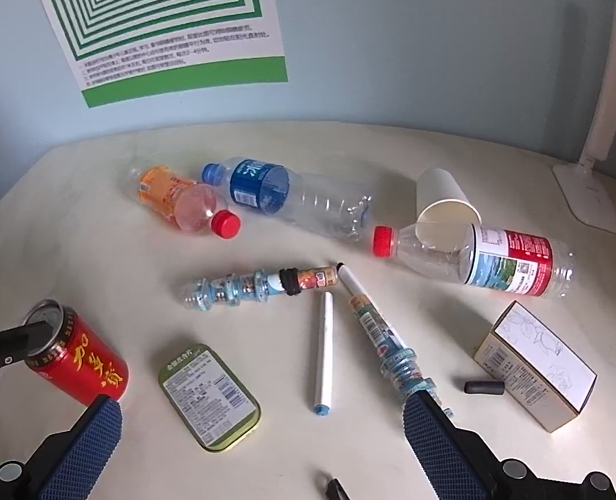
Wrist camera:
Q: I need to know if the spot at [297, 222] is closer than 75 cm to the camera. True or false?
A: true
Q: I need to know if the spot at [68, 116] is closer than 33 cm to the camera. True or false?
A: false
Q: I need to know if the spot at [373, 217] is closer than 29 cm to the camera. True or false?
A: false
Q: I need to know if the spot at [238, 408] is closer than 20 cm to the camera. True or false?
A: false
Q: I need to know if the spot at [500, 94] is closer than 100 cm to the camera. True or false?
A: true
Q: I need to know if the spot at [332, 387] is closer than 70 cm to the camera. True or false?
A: true
